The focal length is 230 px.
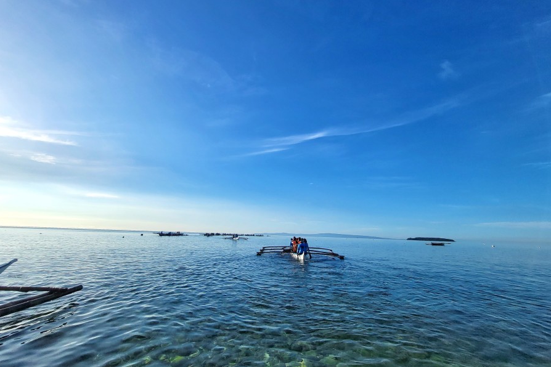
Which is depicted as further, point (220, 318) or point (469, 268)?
point (469, 268)

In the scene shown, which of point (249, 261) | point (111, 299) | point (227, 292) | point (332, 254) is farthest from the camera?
point (332, 254)

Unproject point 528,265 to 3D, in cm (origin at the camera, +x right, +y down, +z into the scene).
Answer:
(4955, 1662, 4487)

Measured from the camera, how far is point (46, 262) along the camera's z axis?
2985cm

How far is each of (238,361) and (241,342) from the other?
4.71 ft

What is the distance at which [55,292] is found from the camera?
41.5ft

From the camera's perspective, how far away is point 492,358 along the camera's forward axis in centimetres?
881

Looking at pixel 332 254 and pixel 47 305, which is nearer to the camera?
pixel 47 305

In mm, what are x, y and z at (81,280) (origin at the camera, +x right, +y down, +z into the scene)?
(-16482, 8471, 19533)

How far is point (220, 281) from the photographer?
21308 millimetres

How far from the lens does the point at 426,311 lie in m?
14.3

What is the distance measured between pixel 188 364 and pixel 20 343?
6.99 meters

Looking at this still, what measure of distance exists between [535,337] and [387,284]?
453 inches

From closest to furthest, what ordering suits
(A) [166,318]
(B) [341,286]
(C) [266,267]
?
(A) [166,318], (B) [341,286], (C) [266,267]

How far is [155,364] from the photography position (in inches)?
294

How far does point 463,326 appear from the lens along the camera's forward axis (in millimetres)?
12039

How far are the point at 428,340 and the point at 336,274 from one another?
55.7 ft

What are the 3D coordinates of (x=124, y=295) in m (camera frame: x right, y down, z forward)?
(-10.24, 7.77, 15.57)

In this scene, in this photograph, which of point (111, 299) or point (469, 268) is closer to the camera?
point (111, 299)

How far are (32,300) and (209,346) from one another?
9284 mm

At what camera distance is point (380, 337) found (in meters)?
10.2

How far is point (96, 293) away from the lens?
1581 cm

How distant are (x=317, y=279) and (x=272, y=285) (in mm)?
5637
